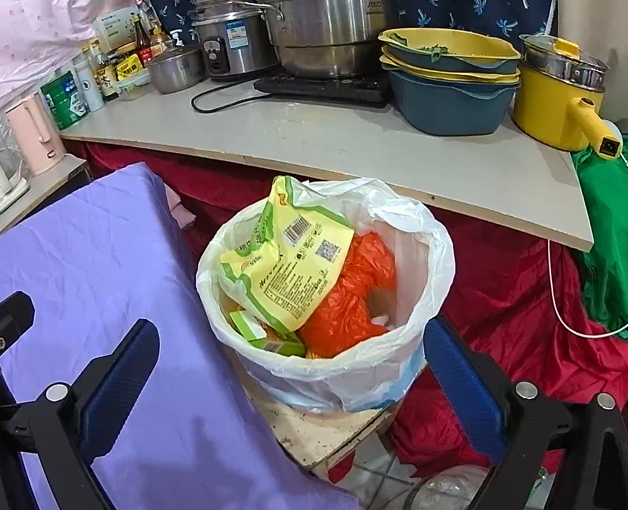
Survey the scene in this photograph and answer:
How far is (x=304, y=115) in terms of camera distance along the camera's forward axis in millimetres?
554

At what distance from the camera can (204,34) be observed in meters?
0.686

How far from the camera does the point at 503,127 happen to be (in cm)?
48.2

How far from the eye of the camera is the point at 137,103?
825mm

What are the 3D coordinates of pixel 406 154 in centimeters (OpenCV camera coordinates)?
(13.0, -13.9, 43.2)

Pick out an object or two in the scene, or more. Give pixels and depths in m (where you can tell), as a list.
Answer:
- glass jar (444, 500)
- counter (342, 144): 0.465 m
- purple-covered table (88, 257): 0.402 m
- orange plastic bag (353, 288): 0.371 m
- white-lined trash bin (418, 246): 0.347 m
- yellow-green food wrapper (290, 266): 0.348 m

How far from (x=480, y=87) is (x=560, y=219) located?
0.209 meters

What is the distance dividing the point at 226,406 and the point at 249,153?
362 millimetres

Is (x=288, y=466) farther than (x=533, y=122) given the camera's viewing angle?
No

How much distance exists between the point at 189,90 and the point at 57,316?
730 mm

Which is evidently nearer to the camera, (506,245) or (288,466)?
(288,466)

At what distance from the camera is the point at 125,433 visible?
23.4 cm

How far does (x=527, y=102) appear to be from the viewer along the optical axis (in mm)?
420

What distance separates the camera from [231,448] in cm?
23.3

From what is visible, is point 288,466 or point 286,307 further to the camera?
point 286,307

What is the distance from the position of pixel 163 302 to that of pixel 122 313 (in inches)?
2.17

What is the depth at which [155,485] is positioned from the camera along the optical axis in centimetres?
20.2

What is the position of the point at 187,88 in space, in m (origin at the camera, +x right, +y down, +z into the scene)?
(-0.364, -0.480, 0.817)
